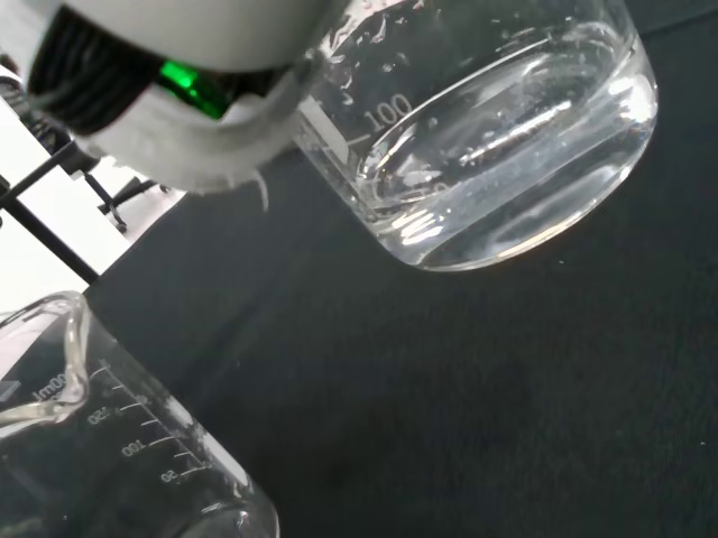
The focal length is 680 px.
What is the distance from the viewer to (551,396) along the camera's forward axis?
0.204 m

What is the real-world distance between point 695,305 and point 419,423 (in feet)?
0.298

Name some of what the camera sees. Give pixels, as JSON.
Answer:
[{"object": "held beaker", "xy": [495, 135]}]

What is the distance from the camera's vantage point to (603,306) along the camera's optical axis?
0.222 meters

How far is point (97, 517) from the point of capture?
0.567ft

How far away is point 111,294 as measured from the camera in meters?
0.492

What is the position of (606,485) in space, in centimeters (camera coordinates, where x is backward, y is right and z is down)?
(-17.2, 6.1, 5.4)

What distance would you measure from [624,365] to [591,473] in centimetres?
3.7

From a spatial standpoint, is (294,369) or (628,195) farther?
(294,369)

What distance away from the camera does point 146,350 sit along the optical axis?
0.382 m

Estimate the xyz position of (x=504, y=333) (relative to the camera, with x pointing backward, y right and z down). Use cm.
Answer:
(-23.7, 4.9, 2.2)

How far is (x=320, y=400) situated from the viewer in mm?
261

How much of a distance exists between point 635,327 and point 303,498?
0.386ft

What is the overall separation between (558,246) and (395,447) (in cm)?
9.9

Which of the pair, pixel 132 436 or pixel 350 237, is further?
pixel 350 237

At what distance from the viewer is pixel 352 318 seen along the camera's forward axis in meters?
0.295

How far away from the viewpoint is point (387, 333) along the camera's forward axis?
0.897ft

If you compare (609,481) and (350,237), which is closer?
(609,481)
